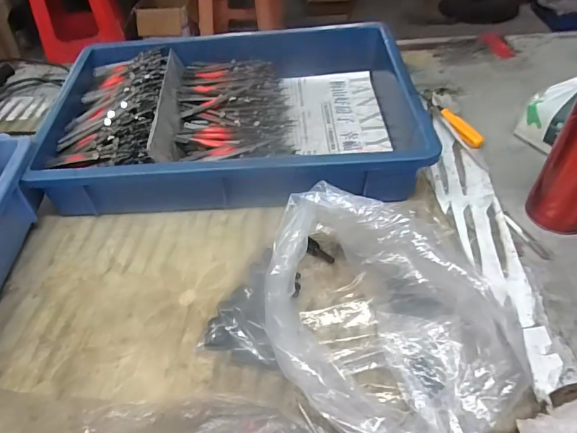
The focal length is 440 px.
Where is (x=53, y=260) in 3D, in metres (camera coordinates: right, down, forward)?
(-0.251, 0.047, 0.443)

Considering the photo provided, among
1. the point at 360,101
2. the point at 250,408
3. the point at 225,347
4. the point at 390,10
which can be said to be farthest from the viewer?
the point at 390,10

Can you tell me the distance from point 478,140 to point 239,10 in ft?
6.257

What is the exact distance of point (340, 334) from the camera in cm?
39.0

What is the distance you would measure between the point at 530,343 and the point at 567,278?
8.7cm

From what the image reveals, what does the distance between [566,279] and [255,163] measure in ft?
1.018

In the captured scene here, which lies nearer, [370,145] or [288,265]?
[288,265]

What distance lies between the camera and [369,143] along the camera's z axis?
56.0 cm

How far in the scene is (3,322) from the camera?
39.1 centimetres

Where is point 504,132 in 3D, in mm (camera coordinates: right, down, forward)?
(265, -104, 575)

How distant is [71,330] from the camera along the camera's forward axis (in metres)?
0.386

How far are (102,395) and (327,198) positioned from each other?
0.246 meters

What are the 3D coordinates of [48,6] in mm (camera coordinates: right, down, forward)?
(-974, -854, 1680)

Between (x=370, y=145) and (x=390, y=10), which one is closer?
(x=370, y=145)

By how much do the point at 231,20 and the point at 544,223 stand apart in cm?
202.2

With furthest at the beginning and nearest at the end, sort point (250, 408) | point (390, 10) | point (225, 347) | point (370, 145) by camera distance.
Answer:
point (390, 10) > point (370, 145) > point (225, 347) > point (250, 408)

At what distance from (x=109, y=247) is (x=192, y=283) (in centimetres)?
10.9

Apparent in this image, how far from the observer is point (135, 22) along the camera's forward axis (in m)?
1.896

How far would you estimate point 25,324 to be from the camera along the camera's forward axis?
0.390m

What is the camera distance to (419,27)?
7.430ft

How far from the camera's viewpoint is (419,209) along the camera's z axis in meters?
0.380

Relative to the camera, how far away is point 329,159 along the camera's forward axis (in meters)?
0.477

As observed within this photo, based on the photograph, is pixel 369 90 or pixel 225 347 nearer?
pixel 225 347
